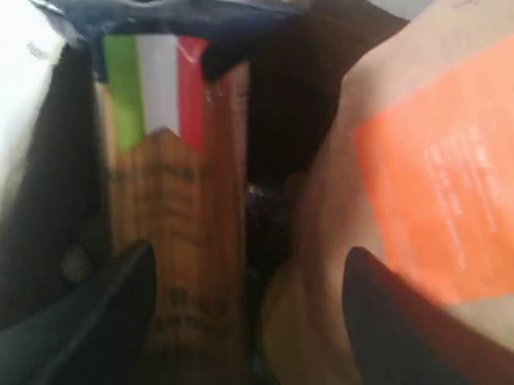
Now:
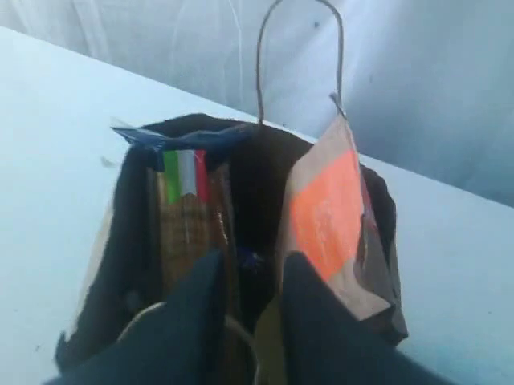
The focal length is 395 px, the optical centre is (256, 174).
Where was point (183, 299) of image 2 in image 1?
on the gripper
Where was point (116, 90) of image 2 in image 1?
out of view
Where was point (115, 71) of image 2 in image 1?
out of view
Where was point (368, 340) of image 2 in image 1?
on the gripper
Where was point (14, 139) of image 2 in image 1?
out of view
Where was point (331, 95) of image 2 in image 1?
out of view
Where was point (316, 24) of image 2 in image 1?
out of view
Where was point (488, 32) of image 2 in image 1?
out of view
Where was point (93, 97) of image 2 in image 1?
out of view
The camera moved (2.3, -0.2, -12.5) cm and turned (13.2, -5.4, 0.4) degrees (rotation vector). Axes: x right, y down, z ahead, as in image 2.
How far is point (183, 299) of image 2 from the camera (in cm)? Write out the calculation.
Match in image 1: it moves with the camera, so can't triangulate
Estimated depth: about 8.7 cm
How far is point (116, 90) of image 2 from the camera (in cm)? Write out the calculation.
Match in image 1: out of view, so can't triangulate
Estimated depth: about 75.3 cm
